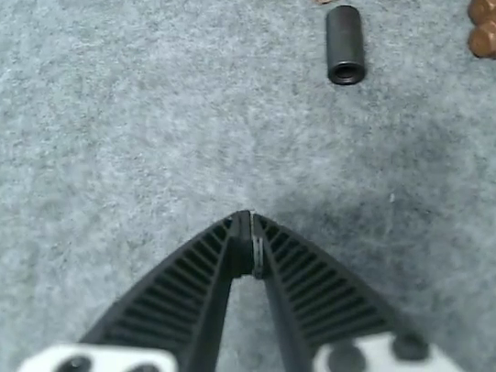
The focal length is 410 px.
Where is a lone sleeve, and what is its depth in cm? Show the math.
Position in the image: (343, 44)
Opposite edges: (342, 5), (347, 84)
Size in pixels = √((347 − 342)² + (84 − 5)²) = 79 px
Actual size ≈ 3.8 cm
Distance = focal length × actual size ÷ size in pixels = 410 × 3.8 ÷ 79 = 19.7 cm
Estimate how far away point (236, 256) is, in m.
0.115
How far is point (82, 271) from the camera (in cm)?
16.8
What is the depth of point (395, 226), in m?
0.168
